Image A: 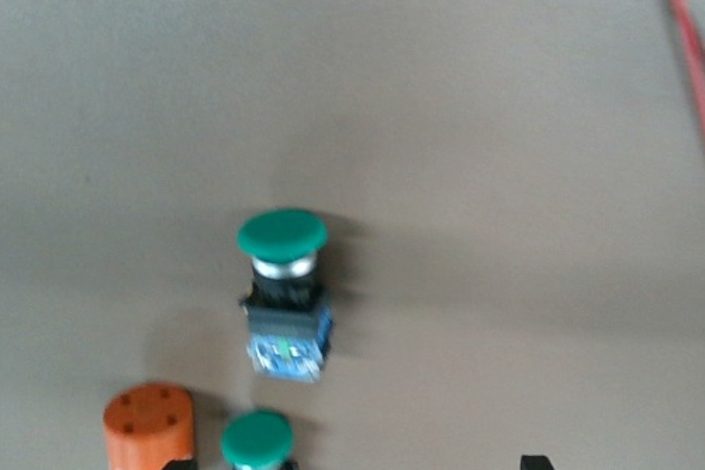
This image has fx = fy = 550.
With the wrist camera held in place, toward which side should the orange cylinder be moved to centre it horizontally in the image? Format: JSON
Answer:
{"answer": "right"}
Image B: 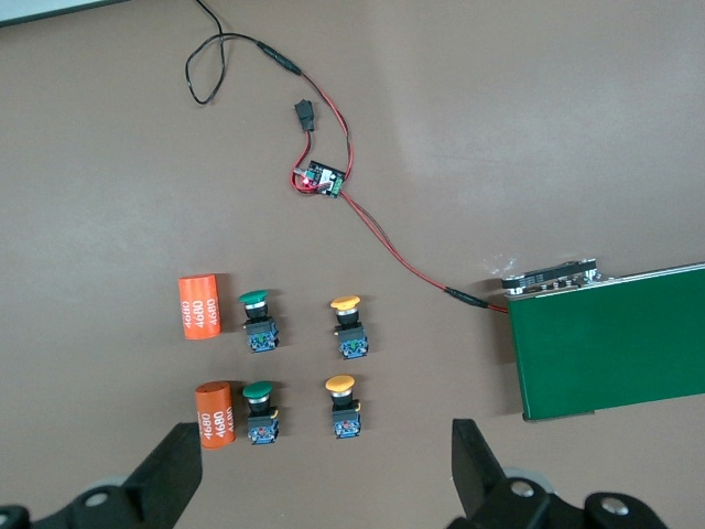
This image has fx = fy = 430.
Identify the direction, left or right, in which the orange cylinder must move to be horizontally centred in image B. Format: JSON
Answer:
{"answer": "right"}
